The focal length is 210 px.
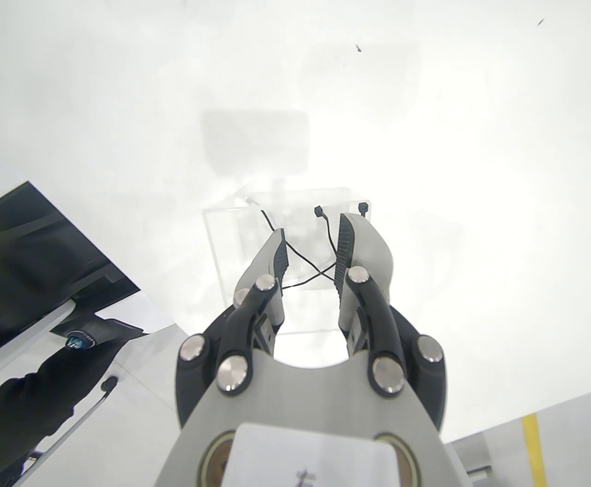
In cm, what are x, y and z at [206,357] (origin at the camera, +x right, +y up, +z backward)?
(-3.5, -4.2, -6.7)

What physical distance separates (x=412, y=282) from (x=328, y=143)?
0.143 m

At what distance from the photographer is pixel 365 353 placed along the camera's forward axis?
0.209ft

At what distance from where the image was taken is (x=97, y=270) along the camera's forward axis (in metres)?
0.481

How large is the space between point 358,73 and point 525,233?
0.610ft

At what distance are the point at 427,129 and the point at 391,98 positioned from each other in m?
0.033

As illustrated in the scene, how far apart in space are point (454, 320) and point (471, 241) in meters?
0.087

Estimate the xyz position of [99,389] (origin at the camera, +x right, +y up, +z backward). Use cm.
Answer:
(-113.0, -85.7, -108.2)

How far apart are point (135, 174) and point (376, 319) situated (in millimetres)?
181

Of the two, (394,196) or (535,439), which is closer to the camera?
(394,196)

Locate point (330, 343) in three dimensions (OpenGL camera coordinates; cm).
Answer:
(1.8, -12.0, -21.3)

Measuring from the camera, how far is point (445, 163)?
0.496 feet

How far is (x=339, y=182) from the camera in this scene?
0.154 metres

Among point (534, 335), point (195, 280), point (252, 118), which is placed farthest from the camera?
point (534, 335)

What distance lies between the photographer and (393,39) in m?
0.125

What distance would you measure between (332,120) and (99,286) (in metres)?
0.698

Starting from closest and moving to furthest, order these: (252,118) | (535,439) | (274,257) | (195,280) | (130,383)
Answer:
(274,257)
(252,118)
(195,280)
(130,383)
(535,439)

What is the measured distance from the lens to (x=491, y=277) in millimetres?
188

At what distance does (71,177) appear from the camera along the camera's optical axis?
0.476ft

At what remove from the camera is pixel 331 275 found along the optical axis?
0.598 ft

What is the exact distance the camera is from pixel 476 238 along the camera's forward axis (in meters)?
0.173

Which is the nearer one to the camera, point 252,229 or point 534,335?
point 252,229

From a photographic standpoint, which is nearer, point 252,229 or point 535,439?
point 252,229
